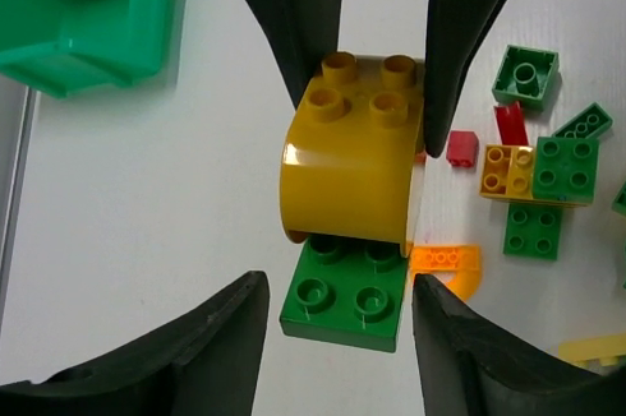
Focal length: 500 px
<question>Horizontally in the photo, is the path from the green square lego located at x=344, y=299 to the green brick located at x=525, y=79 to the right or to the left?</question>
<answer>Right</answer>
<question>For the red lego located at x=463, y=143 to end up horizontally centred in the image, which way sideways does it need to move?</question>
<answer>Left</answer>
<question>In image coordinates, must the green brick located at x=525, y=79 move up or down to reach the green square lego located at x=344, y=299?</question>
<answer>Down</answer>
<question>Is the green brick located at x=525, y=79 a place that the green square lego located at x=344, y=299 reaches by moving closer to the camera or farther from the camera?</question>
<answer>Farther</answer>
